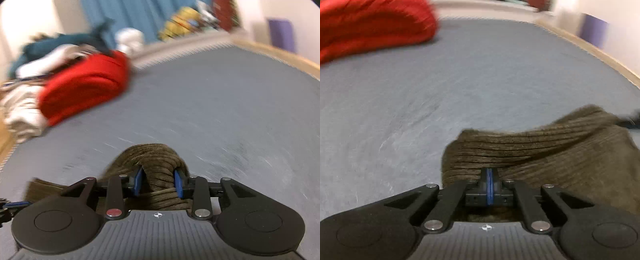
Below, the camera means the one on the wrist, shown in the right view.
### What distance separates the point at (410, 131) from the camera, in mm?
316 millimetres

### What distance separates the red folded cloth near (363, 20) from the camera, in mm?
479 millimetres

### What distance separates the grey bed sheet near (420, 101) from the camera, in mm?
382 millimetres

